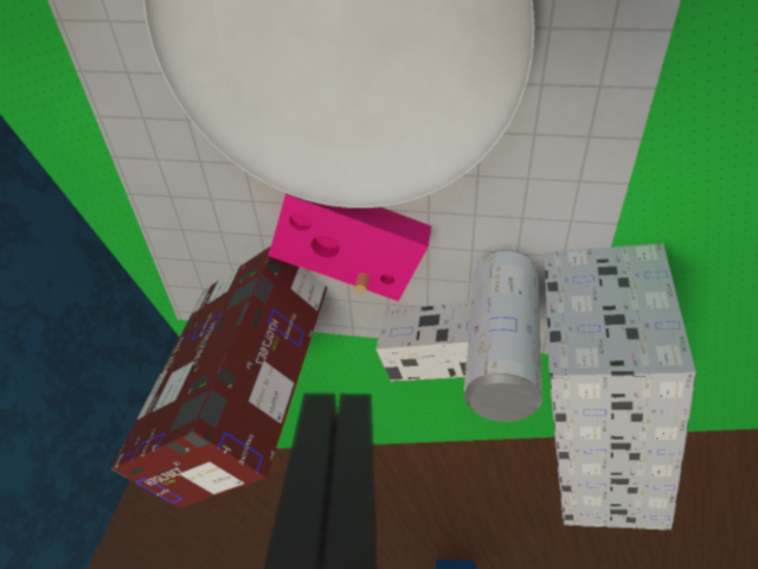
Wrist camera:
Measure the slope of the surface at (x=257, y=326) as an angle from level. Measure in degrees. 90
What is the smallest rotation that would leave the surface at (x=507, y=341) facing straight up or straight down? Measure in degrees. 90
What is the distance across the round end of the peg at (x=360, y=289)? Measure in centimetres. 1.0
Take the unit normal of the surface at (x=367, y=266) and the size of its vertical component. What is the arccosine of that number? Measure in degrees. 0
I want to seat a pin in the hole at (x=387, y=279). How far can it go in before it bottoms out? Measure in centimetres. 0.9
